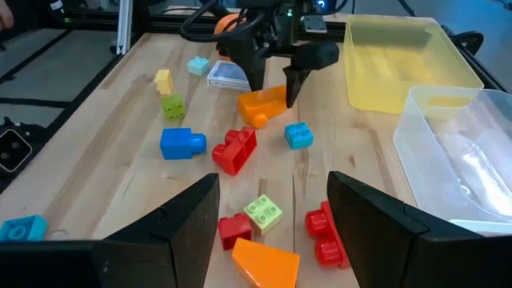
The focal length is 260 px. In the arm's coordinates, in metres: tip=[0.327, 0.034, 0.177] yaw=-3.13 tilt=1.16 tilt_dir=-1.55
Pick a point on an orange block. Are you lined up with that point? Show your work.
Orange block: at (267, 265)
Where the gripper would land if lowered vertically: below the picture
Offset right in the picture ≈ -0.005 m
Offset up in the picture ≈ 0.027 m
Picture right, in the arm's axes = (cos(yaw), sin(yaw)) = (cos(-3.13), sin(-3.13)) = (-1.000, -0.012)
Picture up, in the arm's axes = (-sin(yaw), cos(yaw)) = (0.012, -1.000)
Move = offset right × picture right + offset up × picture up = -0.005 × (-1.000, -0.012) + 0.027 × (0.012, -1.000) = (0.005, -0.027) m
New position = tip + move = (0.327, 0.034) + (0.005, -0.027) = (0.332, 0.007) m
Distance to move = √(0.005² + (-0.027)²) = 0.027 m
Lined up (within 0.02 m)? 0.027 ≥ 0.02, so no
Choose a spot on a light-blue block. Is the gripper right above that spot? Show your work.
Light-blue block: at (298, 133)
Where the gripper would land if lowered vertically: below the picture
Offset right in the picture ≈ 0.046 m
Offset up in the picture ≈ 0.211 m
Picture right, in the arm's axes = (cos(yaw), sin(yaw)) = (cos(-3.13), sin(-3.13)) = (-1.000, -0.012)
Picture up, in the arm's axes = (-sin(yaw), cos(yaw)) = (0.012, -1.000)
Move = offset right × picture right + offset up × picture up = 0.046 × (-1.000, -0.012) + 0.211 × (0.012, -1.000) = (-0.043, -0.212) m
New position = tip + move = (0.327, 0.034) + (-0.043, -0.212) = (0.284, -0.178) m
Distance to move = √((-0.043)² + (-0.212)²) = 0.216 m
Lined up (within 0.02 m)? 0.216 ≥ 0.02, so no
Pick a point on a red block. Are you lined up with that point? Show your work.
Red block: at (232, 152)
Where the gripper would land if lowered vertically: below the picture
Offset right in the picture ≈ -0.044 m
Offset up in the picture ≈ 0.165 m
Picture right, in the arm's axes = (cos(yaw), sin(yaw)) = (cos(-3.13), sin(-3.13)) = (-1.000, -0.012)
Picture up, in the arm's axes = (-sin(yaw), cos(yaw)) = (0.012, -1.000)
Move = offset right × picture right + offset up × picture up = -0.044 × (-1.000, -0.012) + 0.165 × (0.012, -1.000) = (0.046, -0.164) m
New position = tip + move = (0.327, 0.034) + (0.046, -0.164) = (0.373, -0.130) m
Distance to move = √(0.046² + (-0.164)²) = 0.170 m
Lined up (within 0.02 m)? 0.170 ≥ 0.02, so no
